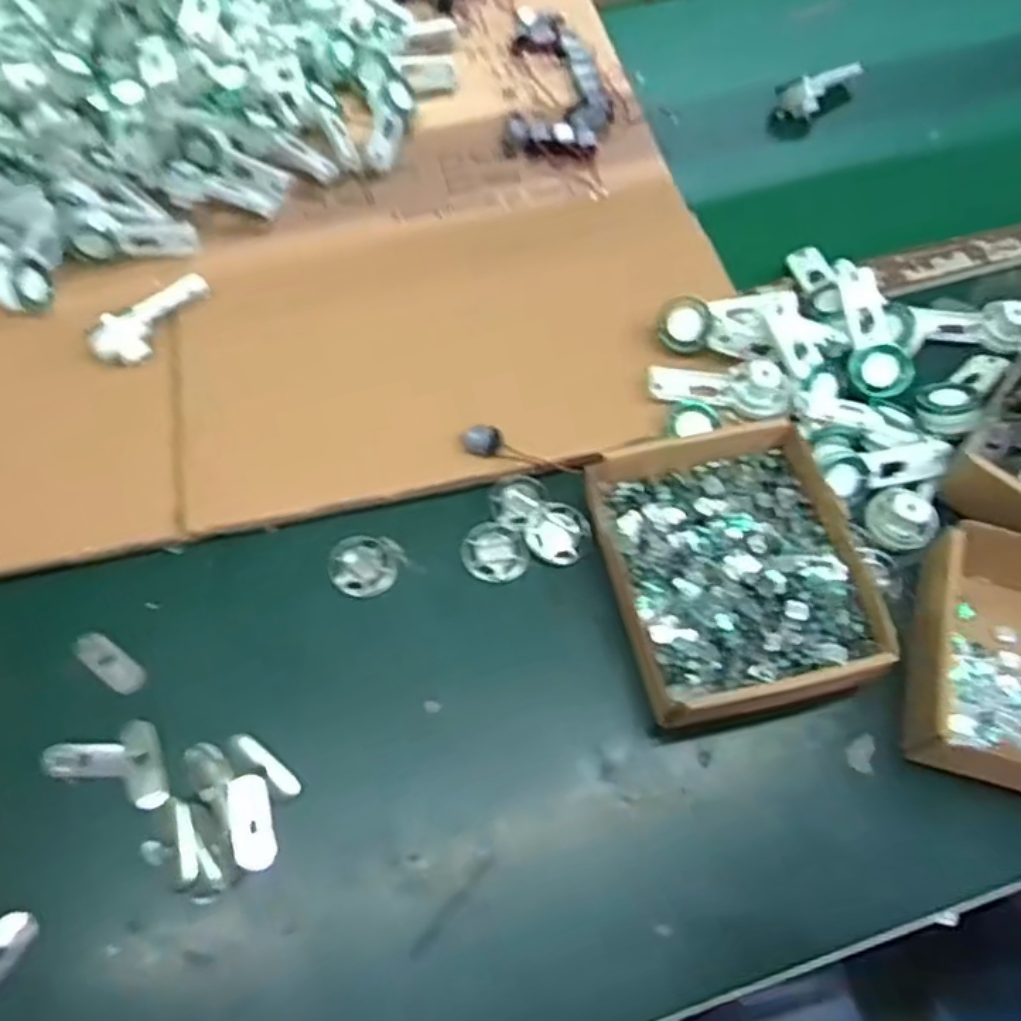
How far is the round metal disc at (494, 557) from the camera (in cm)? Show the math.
Edges: (460, 554), (528, 555)
True size ≈ 4.5 cm
Apparent size = √((528 - 460)² + (555 - 554)²) = 68 px
Focal length ≈ 820 px
Depth = focal length · true size / apparent size = 820 · 4.5 / 68 = 54.3 cm
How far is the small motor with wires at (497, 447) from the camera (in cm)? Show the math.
Edges: (459, 439), (581, 465)
True size ≈ 8.4 cm
Apparent size = √((581 - 459)² + (465 - 439)²) = 125 px
Depth = focal length · true size / apparent size = 820 · 8.4 / 125 = 55.1 cm
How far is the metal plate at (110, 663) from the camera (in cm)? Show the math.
Edges: (79, 636), (140, 689)
True size ≈ 4.9 cm
Apparent size = √((140 - 79)² + (689 - 636)²) = 81 px
Depth = focal length · true size / apparent size = 820 · 4.9 / 81 = 49.6 cm
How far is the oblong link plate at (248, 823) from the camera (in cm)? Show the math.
Edges: (243, 775), (258, 872)
True size ≈ 5.5 cm
Apparent size = √((258 - 243)² + (872 - 775)²) = 98 px
Depth = focal length · true size / apparent size = 820 · 5.5 / 98 = 46.0 cm
